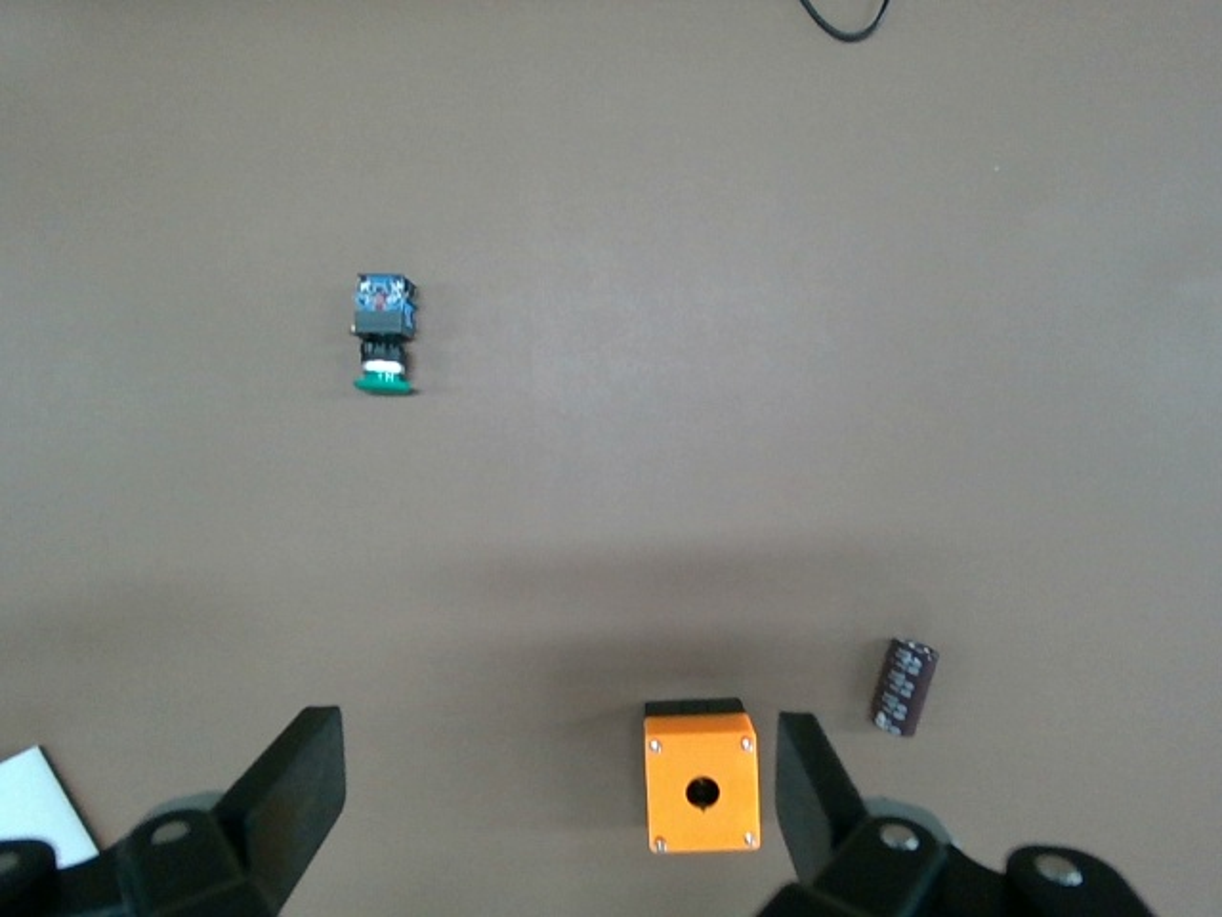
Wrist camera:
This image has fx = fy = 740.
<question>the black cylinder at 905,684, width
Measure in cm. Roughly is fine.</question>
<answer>About 3 cm</answer>
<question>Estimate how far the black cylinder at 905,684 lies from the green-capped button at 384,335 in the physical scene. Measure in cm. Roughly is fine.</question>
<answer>About 43 cm</answer>
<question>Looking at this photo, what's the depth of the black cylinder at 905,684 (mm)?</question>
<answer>About 505 mm</answer>
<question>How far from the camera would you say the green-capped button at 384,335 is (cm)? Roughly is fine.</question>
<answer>About 50 cm</answer>
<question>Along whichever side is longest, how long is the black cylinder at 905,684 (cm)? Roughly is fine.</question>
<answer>About 7 cm</answer>
